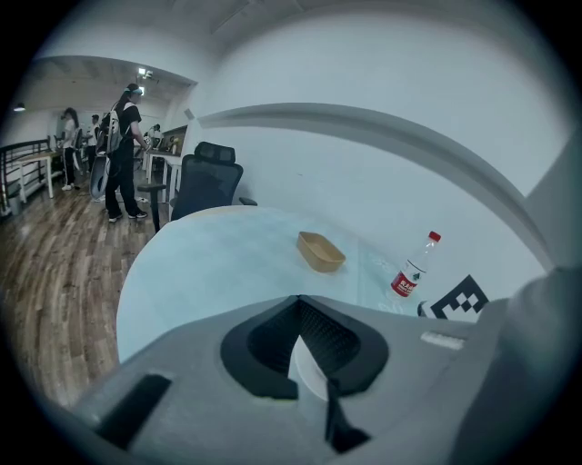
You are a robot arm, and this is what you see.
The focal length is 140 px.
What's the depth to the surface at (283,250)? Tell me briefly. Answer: Roughly 416 mm from the viewpoint.
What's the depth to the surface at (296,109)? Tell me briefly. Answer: Roughly 857 mm from the viewpoint.
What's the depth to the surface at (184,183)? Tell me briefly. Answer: Roughly 867 mm from the viewpoint.
